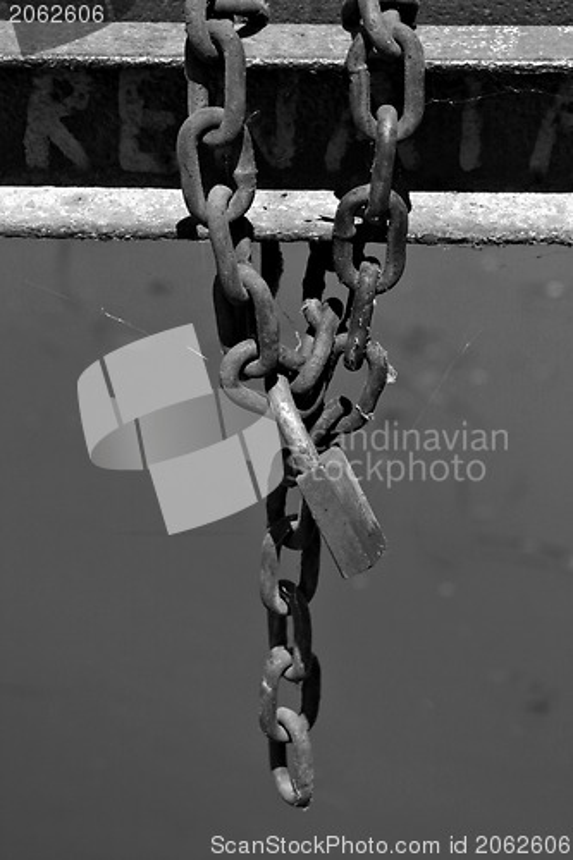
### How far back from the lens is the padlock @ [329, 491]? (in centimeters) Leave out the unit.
66.2

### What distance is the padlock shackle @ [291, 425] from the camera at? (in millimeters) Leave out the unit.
662

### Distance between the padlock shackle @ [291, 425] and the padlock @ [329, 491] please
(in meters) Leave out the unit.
0.028

